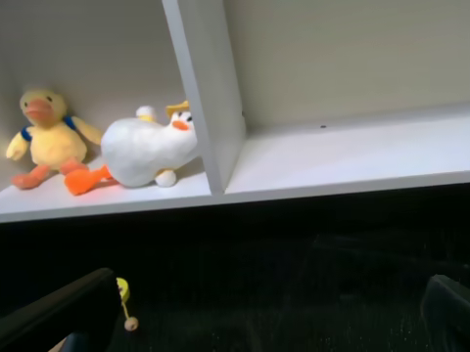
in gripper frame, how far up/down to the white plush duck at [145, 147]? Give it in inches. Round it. 2 down
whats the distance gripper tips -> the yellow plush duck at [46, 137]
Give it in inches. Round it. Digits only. 17
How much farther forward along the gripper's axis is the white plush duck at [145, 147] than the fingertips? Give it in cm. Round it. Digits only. 23
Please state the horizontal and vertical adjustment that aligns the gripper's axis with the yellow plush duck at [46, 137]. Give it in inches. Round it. 12 to the left / 3 down
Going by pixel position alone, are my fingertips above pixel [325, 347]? yes
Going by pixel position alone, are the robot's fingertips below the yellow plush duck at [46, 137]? yes
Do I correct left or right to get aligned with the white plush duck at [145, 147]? left
